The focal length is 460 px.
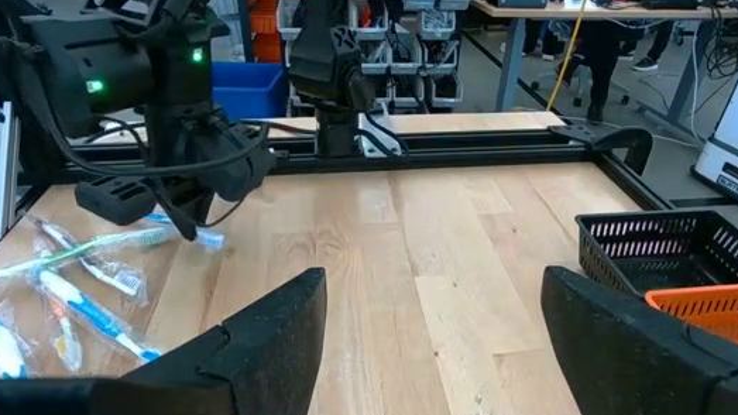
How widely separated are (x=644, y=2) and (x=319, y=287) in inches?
105.12

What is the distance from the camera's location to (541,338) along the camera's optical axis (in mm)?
382

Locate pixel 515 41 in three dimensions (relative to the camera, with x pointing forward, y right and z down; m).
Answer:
(2.336, 0.767, -0.865)

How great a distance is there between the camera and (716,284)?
427 millimetres

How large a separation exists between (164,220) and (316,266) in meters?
0.184

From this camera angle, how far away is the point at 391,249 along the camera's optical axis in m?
0.481

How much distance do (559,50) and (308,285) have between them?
143.49 inches

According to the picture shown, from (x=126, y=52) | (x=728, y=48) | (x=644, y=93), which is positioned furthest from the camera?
(x=644, y=93)

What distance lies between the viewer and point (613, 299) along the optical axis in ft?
0.269

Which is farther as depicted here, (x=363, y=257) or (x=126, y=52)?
(x=363, y=257)

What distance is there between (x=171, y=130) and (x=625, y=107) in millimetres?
3318

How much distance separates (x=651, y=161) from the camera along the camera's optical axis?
2.411 meters

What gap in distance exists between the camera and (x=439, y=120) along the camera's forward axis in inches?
29.11

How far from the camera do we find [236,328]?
0.240ft

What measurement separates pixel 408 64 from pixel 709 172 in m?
1.612

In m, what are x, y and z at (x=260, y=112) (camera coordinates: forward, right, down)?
(2.052, -0.482, -0.425)

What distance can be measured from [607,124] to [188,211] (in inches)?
115.58

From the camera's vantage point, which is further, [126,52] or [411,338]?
[411,338]

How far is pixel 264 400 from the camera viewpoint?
0.069 m

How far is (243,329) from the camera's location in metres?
0.072

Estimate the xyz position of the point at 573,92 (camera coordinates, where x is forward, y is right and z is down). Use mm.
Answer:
(3110, 1431, -804)

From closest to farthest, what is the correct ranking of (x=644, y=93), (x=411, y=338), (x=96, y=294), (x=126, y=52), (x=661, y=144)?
(x=126, y=52), (x=411, y=338), (x=96, y=294), (x=661, y=144), (x=644, y=93)

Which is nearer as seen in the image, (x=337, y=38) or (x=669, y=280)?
(x=669, y=280)
